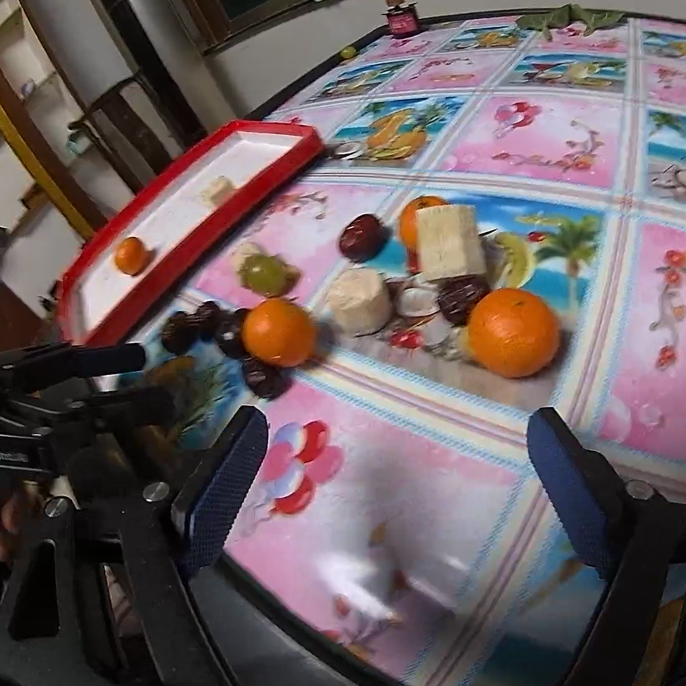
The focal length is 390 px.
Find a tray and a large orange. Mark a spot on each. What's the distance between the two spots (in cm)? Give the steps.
Tray: at (102, 303), depth ~ 31.4 cm
Large orange: at (513, 335), depth ~ 14.0 cm
Gap in the image plane ~ 34.3 cm
Depth gap = 31.4 - 14.0 = 17.4 cm
Straight-line distance = sqrt(gap in the image plane**2 + depth gap**2) = sqrt(34.3**2 + 17.4**2) = 38.5 cm
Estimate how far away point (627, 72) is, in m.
0.297
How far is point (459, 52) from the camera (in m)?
0.448
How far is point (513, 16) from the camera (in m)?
0.517
